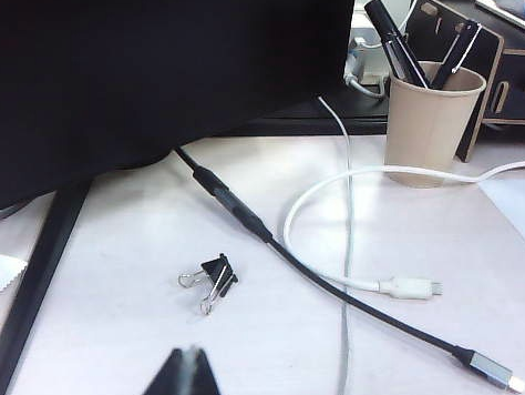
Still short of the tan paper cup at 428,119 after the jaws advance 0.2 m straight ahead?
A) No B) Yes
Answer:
B) Yes
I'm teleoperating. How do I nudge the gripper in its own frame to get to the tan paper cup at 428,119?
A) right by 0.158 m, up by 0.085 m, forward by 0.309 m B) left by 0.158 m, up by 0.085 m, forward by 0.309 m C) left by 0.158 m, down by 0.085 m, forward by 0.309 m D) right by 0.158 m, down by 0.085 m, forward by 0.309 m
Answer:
D) right by 0.158 m, down by 0.085 m, forward by 0.309 m
